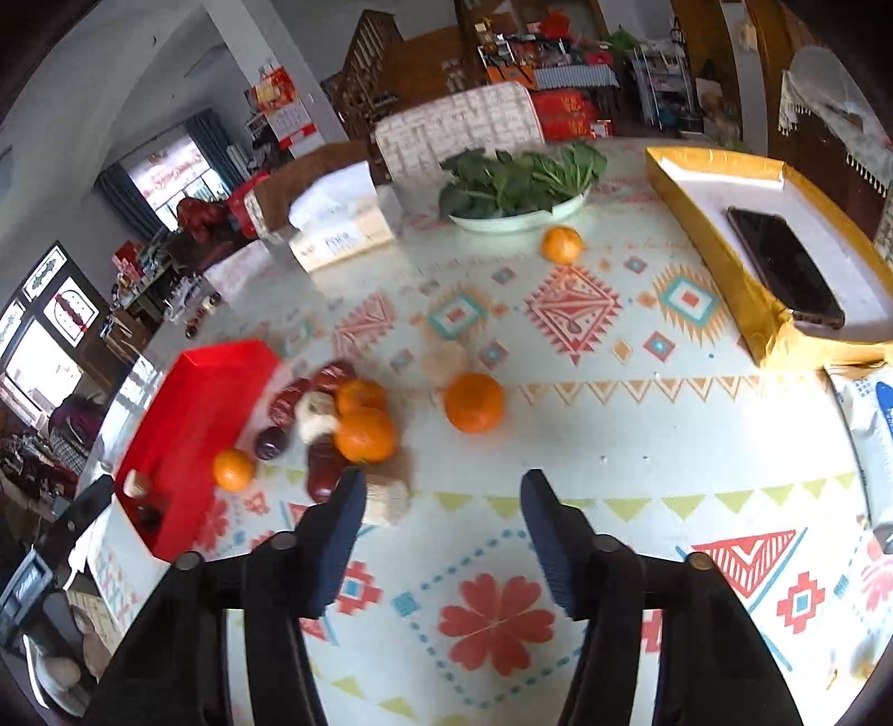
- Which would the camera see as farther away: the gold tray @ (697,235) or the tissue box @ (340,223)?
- the tissue box
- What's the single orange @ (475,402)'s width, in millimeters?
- 36 mm
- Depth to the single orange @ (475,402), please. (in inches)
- 7.2 in
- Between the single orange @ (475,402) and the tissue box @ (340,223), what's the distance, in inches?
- 12.8 in
